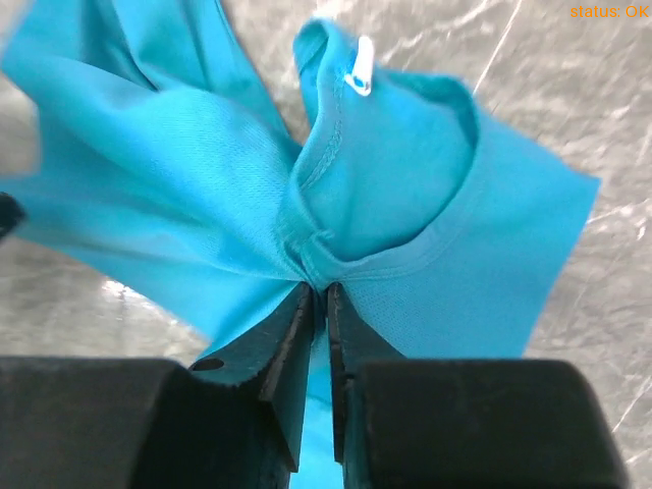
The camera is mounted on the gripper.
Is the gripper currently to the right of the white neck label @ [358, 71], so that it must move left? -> No.
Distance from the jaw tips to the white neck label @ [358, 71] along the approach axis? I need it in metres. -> About 0.098 metres.
